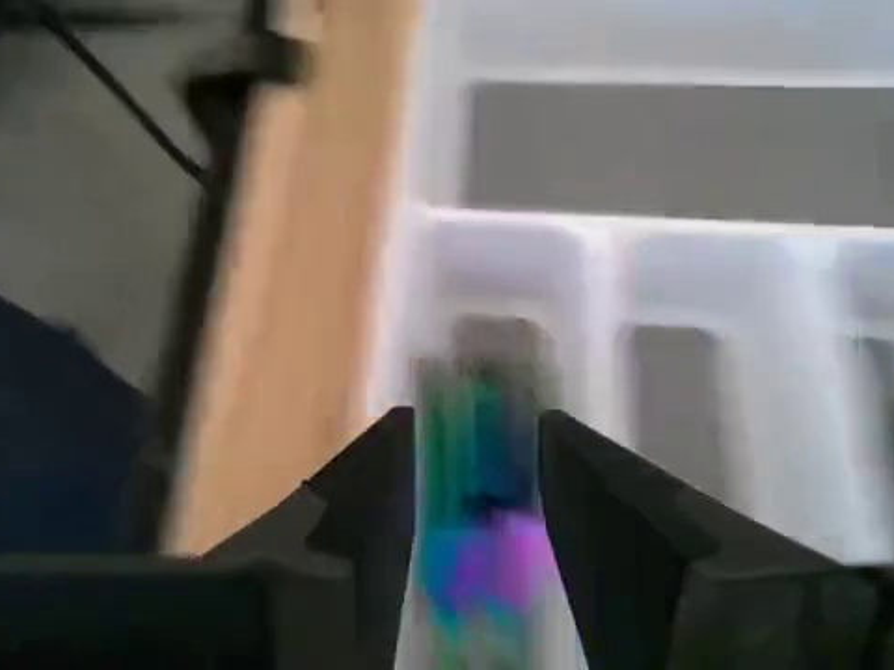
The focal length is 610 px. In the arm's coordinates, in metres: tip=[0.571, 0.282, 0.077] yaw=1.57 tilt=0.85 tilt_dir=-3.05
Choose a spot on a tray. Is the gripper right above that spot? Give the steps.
Tray: pixel (503, 280)
Going straight down, the gripper lands at: (485, 505)
Error right in the image ≈ 0.009 m
Error up in the image ≈ 0.070 m
Image right, in the arm's axes = (cos(yaw), sin(yaw)) = (cos(1.57), sin(1.57)) = (0.001, 1.000)
Image up, in the arm's axes = (-sin(yaw), cos(yaw)) = (-1.000, 0.001)
Move = error right × image right + error up × image up = 0.009 × (0.001, 1.000) + 0.070 × (-1.000, 0.001) = (-0.070, 0.009) m
New position = tip + move = (0.571, 0.282) + (-0.070, 0.009) = (0.501, 0.291) m
Length of the move = √((-0.070)² + 0.009²) = 0.071 m
Lined up (within 0.02 m)? 0.071 ≥ 0.02, so no
